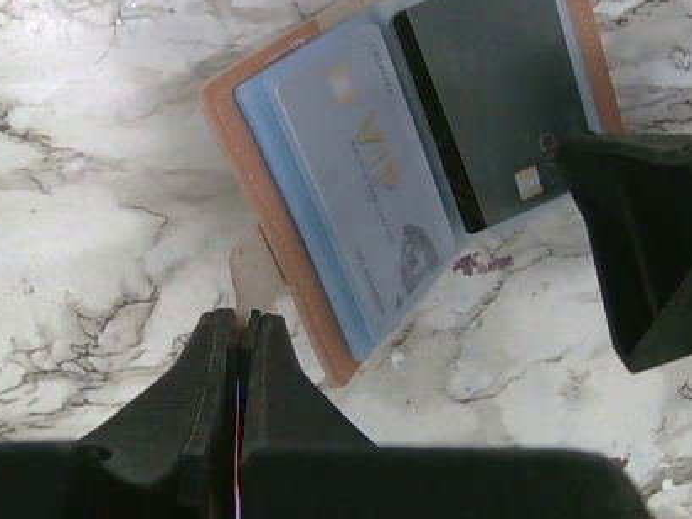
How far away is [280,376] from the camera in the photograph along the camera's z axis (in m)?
0.10

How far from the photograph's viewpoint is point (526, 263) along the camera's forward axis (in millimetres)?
276

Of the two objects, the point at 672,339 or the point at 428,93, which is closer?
the point at 672,339

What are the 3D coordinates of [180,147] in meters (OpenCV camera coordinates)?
(-0.057, -0.039, 0.222)

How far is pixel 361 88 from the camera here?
0.20 meters

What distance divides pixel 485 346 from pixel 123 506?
0.827 feet

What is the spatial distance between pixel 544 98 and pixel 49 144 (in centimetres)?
17.1

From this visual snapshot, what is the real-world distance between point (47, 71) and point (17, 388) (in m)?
0.11

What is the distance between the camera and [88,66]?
20.5 cm

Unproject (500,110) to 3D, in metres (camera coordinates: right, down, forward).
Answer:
(0.053, -0.052, 0.236)

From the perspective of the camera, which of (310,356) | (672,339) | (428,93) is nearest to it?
(672,339)

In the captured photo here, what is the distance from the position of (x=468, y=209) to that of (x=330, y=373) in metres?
0.09

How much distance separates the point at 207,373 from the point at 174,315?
5.62 inches

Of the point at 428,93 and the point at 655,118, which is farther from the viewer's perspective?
the point at 655,118

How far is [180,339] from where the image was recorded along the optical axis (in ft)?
0.80

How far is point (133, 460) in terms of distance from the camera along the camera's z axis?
6.9cm

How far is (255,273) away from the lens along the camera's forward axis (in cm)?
17.8

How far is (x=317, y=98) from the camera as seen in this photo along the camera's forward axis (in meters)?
0.19

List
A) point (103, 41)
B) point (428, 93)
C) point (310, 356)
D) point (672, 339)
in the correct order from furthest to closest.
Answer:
point (310, 356)
point (428, 93)
point (103, 41)
point (672, 339)

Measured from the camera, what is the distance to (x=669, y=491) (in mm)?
341

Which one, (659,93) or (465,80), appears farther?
(659,93)

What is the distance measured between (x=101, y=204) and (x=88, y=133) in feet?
0.08

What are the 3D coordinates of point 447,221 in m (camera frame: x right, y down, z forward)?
(0.036, -0.014, 0.242)
